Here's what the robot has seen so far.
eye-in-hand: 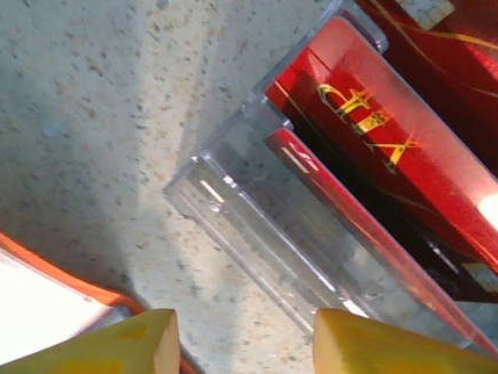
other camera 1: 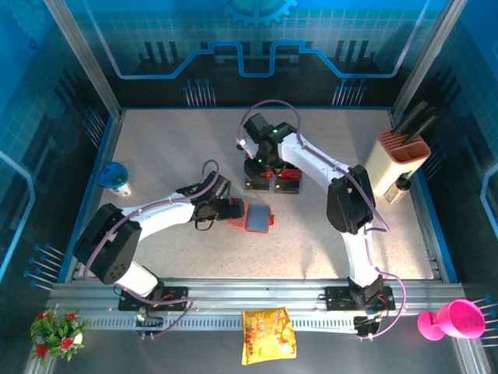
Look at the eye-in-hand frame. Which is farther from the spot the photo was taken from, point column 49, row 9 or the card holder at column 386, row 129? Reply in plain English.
Point column 49, row 9 is further away.

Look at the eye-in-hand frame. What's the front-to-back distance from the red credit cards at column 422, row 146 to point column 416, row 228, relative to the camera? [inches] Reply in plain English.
It's 1.0 inches deeper.

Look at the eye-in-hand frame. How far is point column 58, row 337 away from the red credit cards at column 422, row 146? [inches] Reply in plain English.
Somewhere around 7.1 inches.

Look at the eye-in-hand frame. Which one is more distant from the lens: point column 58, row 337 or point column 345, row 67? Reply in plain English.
Point column 58, row 337 is further.

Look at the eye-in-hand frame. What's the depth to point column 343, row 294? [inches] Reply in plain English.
Depth: 7.8 inches.

